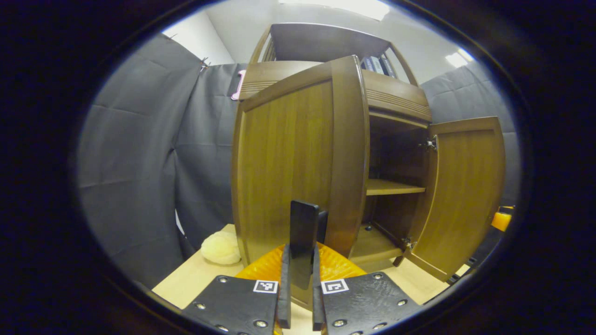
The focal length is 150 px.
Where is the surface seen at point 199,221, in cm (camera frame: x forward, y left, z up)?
(89.2, 73.4, -44.6)

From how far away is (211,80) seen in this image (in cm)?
91.6

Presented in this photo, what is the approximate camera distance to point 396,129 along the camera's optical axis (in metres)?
0.453

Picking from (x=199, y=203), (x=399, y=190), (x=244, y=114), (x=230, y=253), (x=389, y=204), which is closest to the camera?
(x=244, y=114)

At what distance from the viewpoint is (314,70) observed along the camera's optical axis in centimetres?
18.4

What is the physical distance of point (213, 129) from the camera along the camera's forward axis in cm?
93.8

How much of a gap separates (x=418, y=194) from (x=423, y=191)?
39 mm

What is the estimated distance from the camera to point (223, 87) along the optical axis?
0.959 m

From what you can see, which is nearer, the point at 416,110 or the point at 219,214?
the point at 416,110

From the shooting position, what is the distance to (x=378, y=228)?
25.12 inches

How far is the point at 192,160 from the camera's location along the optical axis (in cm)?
87.7

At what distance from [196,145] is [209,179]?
30.1 cm

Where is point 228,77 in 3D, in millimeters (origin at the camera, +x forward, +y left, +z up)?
(969, 602, 923)

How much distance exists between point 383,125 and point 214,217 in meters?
1.198

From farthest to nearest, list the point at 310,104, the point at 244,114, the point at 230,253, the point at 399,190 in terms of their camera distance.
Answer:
the point at 230,253 → the point at 399,190 → the point at 244,114 → the point at 310,104

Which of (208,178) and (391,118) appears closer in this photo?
(391,118)

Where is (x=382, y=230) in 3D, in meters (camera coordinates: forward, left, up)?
(0.600, -0.429, -0.345)

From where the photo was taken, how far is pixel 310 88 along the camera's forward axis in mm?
187

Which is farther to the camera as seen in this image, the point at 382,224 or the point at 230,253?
the point at 382,224

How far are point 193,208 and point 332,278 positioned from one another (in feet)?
3.781

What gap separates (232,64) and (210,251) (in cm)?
162.8

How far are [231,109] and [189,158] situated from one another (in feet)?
1.723

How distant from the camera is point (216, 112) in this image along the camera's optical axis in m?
0.943
